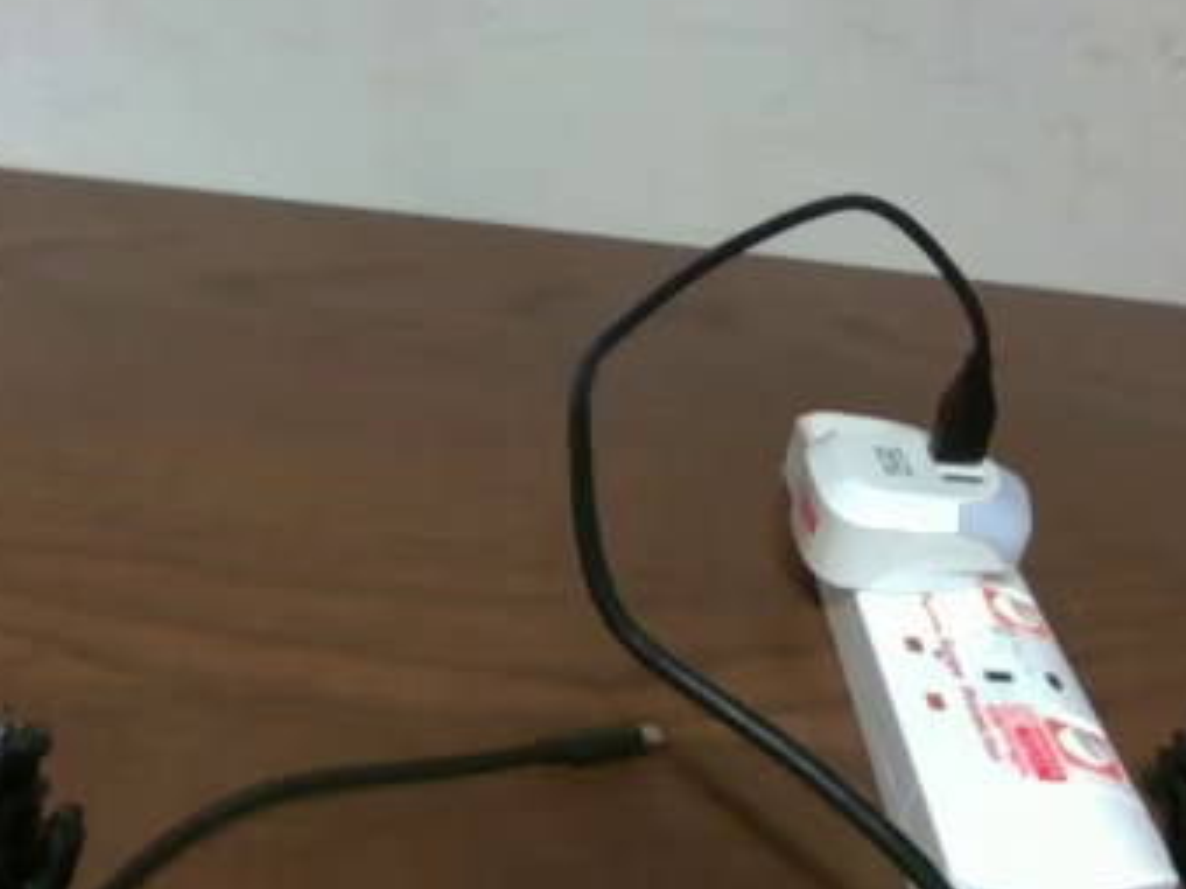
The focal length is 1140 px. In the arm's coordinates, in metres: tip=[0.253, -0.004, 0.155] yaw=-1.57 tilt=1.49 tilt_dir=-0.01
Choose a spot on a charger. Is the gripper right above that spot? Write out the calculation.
Charger: at (970, 421)
Spot straight below the gripper: below the image
Error right in the image ≈ 0.131 m
Error up in the image ≈ 0.240 m
Image right, in the arm's axes = (cos(yaw), sin(yaw)) = (cos(-1.57), sin(-1.57)) = (0.001, -1.000)
Image up, in the arm's axes = (-sin(yaw), cos(yaw)) = (1.000, 0.001)
Move = error right × image right + error up × image up = 0.131 × (0.001, -1.000) + 0.240 × (1.000, 0.001) = (0.240, -0.131) m
Target = tip + move = (0.253, -0.004) + (0.240, -0.131) = (0.493, -0.135) m
Distance to move = √(0.240² + (-0.131)²) = 0.273 m
Lined up (within 0.02 m)? 0.273 ≥ 0.02, so no
